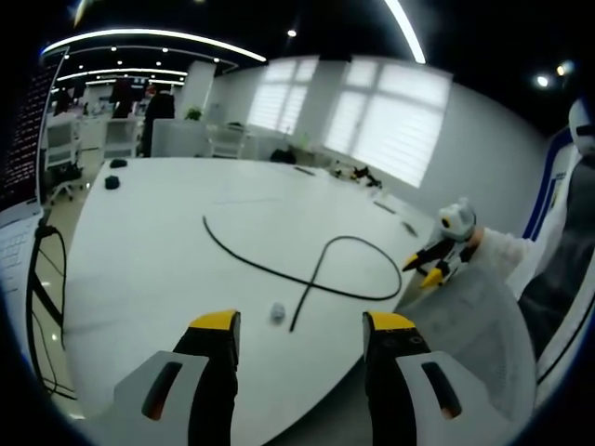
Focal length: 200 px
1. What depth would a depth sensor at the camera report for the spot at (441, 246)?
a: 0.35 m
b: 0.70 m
a
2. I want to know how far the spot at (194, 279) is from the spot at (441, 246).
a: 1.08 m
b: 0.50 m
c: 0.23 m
b
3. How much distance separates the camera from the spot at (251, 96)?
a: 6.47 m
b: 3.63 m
b
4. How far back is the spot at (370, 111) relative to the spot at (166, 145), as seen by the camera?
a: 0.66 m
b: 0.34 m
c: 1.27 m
c
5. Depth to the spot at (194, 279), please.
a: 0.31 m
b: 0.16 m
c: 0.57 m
a
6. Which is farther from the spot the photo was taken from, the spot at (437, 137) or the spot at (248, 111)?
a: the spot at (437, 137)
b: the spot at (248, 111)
b
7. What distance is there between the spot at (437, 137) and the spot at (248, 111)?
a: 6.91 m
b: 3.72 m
b
